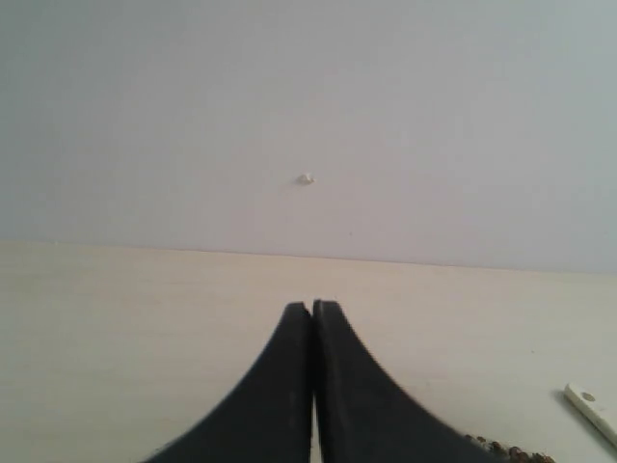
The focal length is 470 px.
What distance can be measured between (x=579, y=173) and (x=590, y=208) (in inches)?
2.71

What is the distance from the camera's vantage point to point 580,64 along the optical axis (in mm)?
652

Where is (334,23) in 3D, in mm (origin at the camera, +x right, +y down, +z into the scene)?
(34, -232, 592)

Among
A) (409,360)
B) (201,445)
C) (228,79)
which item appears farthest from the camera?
(228,79)

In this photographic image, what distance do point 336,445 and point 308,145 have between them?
605 millimetres

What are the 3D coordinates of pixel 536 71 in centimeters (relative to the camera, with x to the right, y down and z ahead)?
(31.1, -18.7, 64.9)

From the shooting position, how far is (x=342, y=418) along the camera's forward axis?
0.069 metres

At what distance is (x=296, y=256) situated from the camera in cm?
72.7

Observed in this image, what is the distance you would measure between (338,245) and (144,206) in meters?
0.289

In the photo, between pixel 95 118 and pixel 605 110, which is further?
pixel 605 110

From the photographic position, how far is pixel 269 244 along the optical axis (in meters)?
0.711

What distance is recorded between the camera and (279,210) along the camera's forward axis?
690 millimetres

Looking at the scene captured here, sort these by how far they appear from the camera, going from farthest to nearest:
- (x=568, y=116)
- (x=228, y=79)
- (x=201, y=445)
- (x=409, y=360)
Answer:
(x=568, y=116) > (x=228, y=79) > (x=409, y=360) > (x=201, y=445)

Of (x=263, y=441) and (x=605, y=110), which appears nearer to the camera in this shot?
(x=263, y=441)

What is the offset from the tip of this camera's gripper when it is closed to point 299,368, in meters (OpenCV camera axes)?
(-0.003, -0.004, -0.035)

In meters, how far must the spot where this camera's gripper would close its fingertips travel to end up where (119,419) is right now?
0.337

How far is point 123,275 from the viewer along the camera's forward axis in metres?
0.607

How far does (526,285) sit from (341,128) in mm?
382

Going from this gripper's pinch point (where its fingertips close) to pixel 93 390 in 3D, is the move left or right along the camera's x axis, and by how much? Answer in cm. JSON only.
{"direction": "left", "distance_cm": 18.6}

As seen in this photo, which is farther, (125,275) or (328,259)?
(328,259)

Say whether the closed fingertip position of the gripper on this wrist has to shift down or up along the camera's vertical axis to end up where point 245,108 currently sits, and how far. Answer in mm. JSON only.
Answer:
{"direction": "up", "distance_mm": 165}

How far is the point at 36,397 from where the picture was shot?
397 mm

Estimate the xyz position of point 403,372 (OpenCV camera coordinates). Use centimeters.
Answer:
(9.9, 16.7, 49.1)

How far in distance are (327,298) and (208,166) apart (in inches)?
9.46

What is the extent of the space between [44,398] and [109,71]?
1.241ft

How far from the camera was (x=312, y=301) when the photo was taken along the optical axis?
1.986 ft

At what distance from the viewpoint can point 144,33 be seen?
1.881 ft
